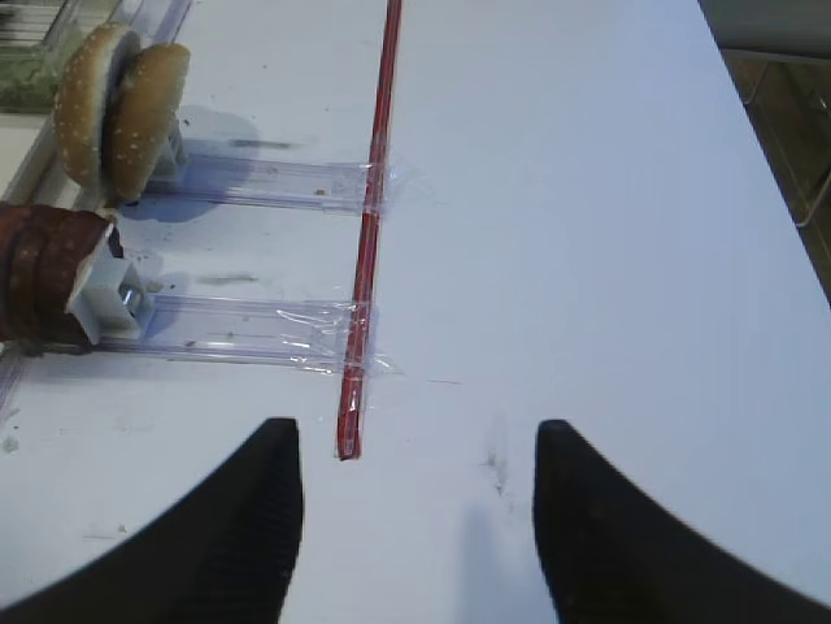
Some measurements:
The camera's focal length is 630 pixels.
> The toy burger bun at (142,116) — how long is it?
0.08 metres
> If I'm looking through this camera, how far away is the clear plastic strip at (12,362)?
0.31 metres
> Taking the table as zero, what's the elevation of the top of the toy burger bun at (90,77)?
0.09 metres
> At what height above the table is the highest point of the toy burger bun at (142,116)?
0.08 metres
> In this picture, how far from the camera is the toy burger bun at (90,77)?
0.30 metres
